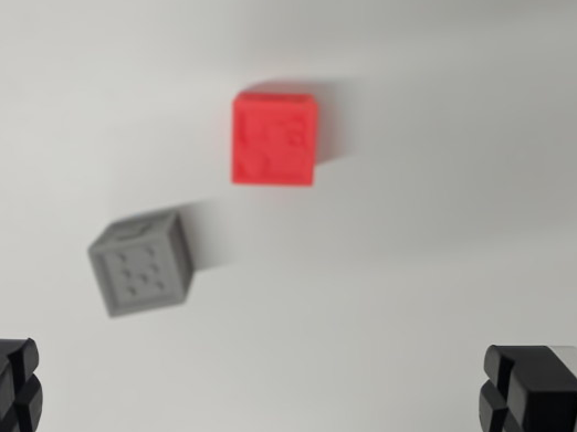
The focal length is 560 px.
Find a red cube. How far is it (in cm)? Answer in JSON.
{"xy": [275, 124], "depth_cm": 35.5}
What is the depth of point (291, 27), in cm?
38.7
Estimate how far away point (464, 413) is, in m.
0.469
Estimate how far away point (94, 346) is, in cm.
45.6
